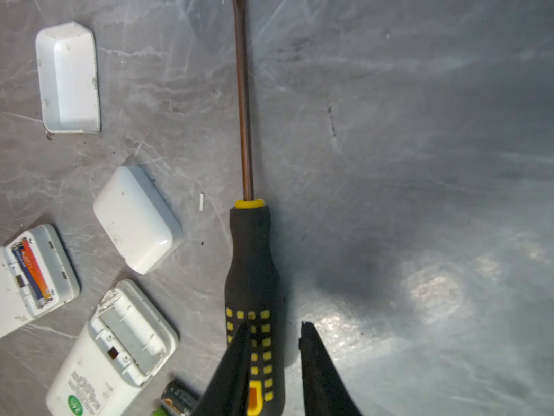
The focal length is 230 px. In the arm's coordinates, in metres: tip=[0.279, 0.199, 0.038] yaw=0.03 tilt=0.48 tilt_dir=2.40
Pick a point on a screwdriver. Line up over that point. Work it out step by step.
Screwdriver: pixel (254, 305)
Where the gripper would land: (278, 324)
Offset right in the image: about -0.010 m
Offset up in the image: about 0.009 m
Image right, in the arm's axes = (cos(yaw), sin(yaw)) = (cos(0.03), sin(0.03)) = (1.000, 0.030)
Image up, in the arm's axes = (-sin(yaw), cos(yaw)) = (-0.030, 1.000)
Move = offset right * image right + offset up * image up = -0.010 * (1.000, 0.030) + 0.009 * (-0.030, 1.000) = (-0.010, 0.009) m
New position = tip + move = (0.279, 0.199) + (-0.010, 0.009) = (0.269, 0.208) m
Distance to move = sqrt((-0.010)^2 + 0.009^2) = 0.013 m
Already lined up (within 0.02 m)? 0.013 < 0.02, so yes
